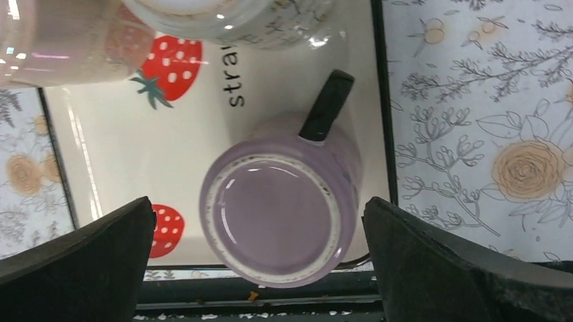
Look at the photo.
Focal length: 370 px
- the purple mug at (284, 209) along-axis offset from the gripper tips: 2 centimeters
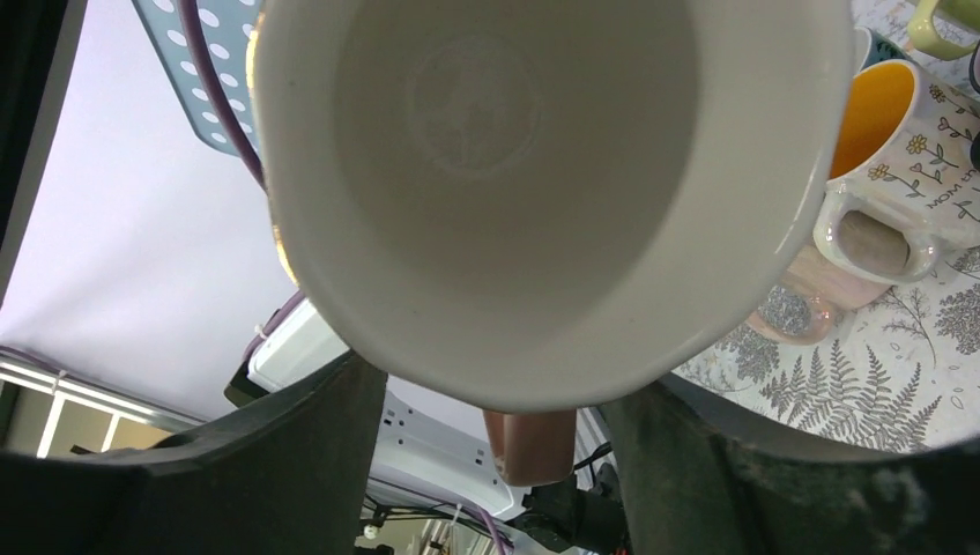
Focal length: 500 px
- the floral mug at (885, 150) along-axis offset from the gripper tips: 17 centimeters
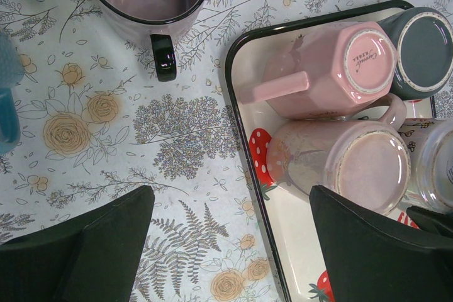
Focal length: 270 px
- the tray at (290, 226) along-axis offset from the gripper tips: 6 centimeters
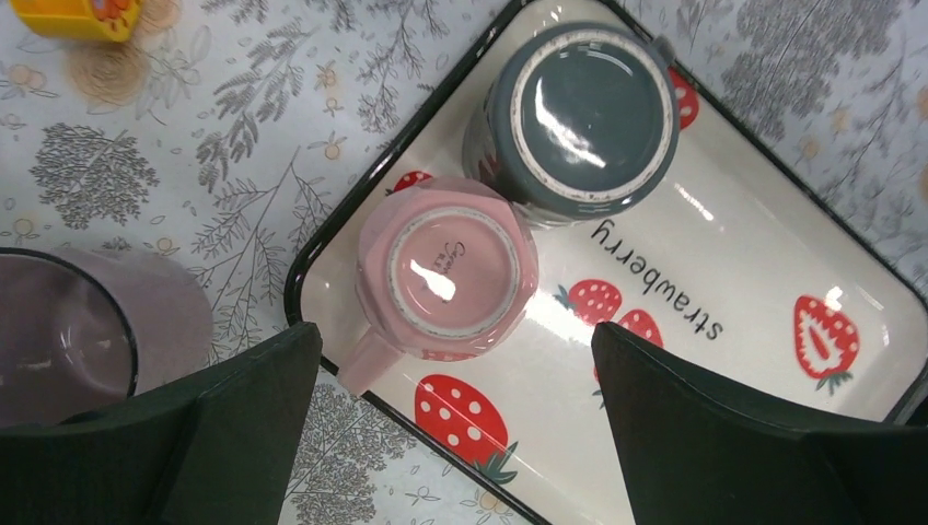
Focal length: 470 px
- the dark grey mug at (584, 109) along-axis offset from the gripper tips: 9 centimeters
